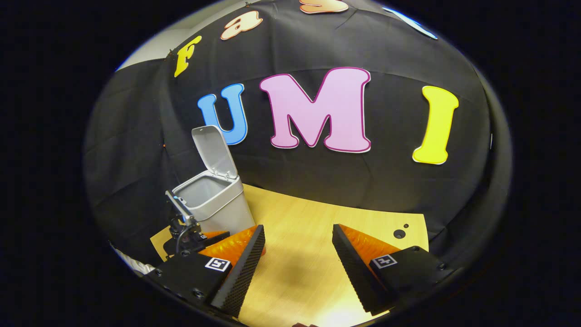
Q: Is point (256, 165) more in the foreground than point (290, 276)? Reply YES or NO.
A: NO
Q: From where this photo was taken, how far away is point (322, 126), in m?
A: 0.443 meters
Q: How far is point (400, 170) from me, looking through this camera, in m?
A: 0.388 meters
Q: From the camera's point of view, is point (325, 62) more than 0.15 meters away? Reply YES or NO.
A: YES
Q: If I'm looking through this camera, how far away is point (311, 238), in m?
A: 0.487 meters
